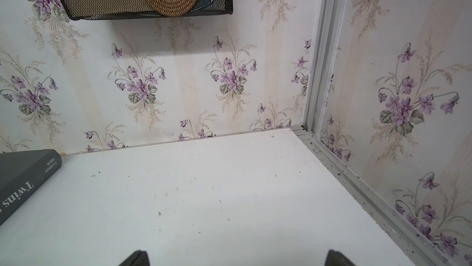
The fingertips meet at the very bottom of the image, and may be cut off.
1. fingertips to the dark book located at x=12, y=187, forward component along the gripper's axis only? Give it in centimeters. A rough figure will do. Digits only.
18
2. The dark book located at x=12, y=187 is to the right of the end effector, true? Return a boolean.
False
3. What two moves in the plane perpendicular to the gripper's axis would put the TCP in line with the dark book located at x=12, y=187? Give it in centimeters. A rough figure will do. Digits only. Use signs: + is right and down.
[-35, 9]
